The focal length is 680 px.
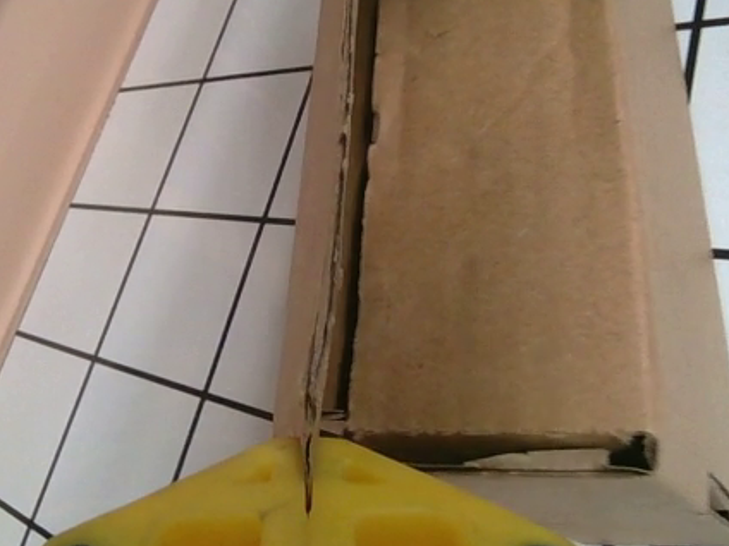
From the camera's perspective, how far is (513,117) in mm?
124

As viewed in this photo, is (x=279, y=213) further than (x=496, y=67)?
Yes

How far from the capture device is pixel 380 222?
13.0 cm

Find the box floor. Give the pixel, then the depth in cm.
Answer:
[502, 157], 12.2 cm

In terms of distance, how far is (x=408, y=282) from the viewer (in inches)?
4.82

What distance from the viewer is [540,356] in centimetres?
10.6

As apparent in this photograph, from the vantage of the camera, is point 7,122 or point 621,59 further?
point 7,122

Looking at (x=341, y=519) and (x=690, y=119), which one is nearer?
(x=341, y=519)

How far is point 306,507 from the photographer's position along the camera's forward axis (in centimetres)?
7.3

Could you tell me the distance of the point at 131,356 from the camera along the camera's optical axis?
0.391 m

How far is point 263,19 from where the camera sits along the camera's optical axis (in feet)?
1.456

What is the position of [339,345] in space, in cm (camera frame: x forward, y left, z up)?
(12.6, 0.5, -1.3)

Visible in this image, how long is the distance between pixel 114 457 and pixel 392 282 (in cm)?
30.1

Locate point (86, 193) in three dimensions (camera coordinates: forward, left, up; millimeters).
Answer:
(480, 204, 58)

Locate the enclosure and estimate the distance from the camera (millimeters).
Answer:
(2, 174), 480 millimeters

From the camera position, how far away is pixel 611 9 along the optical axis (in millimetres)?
122

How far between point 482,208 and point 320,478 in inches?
2.32

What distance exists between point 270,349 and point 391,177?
0.724 feet
